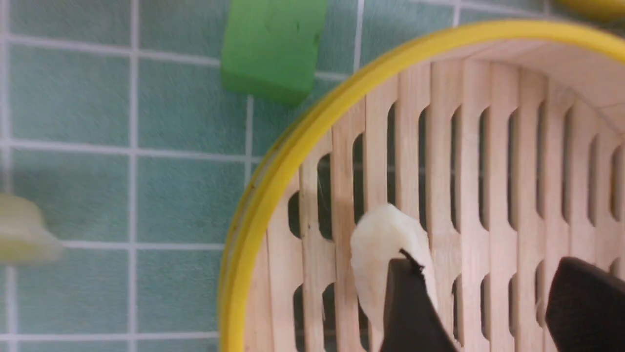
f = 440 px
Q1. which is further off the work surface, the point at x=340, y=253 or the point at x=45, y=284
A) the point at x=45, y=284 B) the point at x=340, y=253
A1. B

